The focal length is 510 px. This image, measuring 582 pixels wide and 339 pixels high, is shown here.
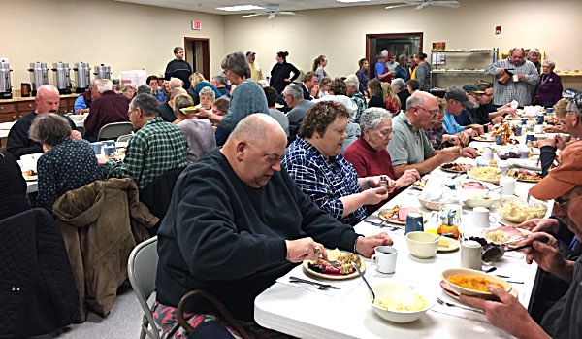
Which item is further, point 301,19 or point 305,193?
point 301,19

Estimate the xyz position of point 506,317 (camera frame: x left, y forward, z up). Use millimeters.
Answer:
(-582, 1374, -397)

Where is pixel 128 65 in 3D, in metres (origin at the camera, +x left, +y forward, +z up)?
(3.61, 11.32, 2.30)

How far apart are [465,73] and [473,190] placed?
983cm

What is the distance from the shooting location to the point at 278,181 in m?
2.06

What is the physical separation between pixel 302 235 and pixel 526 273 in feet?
2.77

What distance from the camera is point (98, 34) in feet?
34.5

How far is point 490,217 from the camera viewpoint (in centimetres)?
247

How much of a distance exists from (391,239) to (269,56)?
12.5m

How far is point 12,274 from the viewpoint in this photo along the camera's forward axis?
2566 mm

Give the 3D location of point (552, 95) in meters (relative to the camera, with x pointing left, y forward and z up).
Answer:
(-4.94, 9.64, 1.39)

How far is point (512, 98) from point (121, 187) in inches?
304

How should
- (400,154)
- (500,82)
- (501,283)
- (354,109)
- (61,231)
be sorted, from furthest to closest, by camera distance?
(500,82) → (354,109) → (400,154) → (61,231) → (501,283)

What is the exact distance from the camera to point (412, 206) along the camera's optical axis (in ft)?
8.71

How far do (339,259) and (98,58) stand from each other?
32.9ft

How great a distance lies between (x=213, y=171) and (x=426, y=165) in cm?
221

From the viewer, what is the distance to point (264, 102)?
4.79 m

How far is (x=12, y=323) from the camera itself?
260 cm

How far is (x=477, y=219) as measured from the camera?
2277 millimetres

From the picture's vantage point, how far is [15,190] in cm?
274

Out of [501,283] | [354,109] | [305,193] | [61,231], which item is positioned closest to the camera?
[501,283]

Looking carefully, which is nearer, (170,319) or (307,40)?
(170,319)

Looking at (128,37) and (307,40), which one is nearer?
(128,37)
